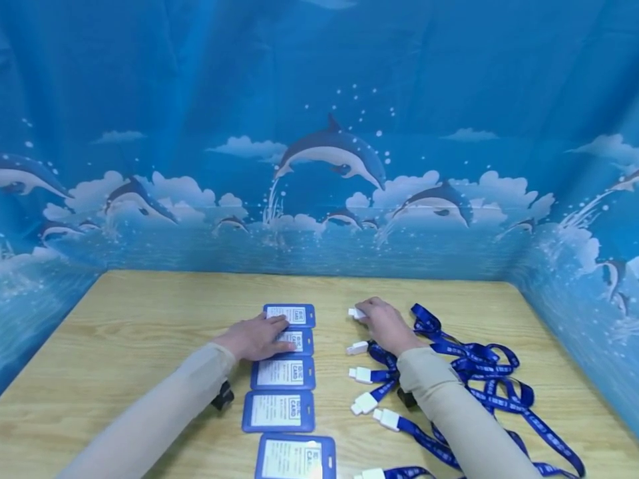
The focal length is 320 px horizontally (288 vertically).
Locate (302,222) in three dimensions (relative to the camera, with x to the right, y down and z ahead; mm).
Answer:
(-34, -39, 646)

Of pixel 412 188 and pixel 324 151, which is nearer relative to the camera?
pixel 324 151

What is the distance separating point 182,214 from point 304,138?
29.7cm

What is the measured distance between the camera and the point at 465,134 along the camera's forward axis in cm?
52.4

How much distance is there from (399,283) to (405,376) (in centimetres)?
32.7

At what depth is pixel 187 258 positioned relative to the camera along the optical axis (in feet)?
2.366

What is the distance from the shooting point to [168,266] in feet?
2.422

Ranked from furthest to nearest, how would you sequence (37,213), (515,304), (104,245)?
(515,304), (104,245), (37,213)

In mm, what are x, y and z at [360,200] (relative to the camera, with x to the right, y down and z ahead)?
(77, -81, 608)

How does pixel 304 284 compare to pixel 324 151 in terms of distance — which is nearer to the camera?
pixel 324 151

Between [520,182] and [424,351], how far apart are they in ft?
1.217

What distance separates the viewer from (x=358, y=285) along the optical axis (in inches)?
30.18

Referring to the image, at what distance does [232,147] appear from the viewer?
0.518 metres

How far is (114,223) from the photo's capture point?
0.645 m

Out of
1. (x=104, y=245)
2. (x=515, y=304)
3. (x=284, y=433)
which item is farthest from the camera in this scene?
(x=515, y=304)

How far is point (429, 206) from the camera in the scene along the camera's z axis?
62.3 cm

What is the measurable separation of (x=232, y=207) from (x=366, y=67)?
347 mm

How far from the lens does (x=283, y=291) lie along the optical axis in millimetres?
722

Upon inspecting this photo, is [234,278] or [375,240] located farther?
[234,278]

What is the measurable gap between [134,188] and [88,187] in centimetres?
7.6

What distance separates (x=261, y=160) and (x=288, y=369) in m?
0.409

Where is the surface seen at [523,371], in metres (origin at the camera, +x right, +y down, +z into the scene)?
(0.363, 0.261, 0.592)

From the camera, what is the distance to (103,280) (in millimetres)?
708
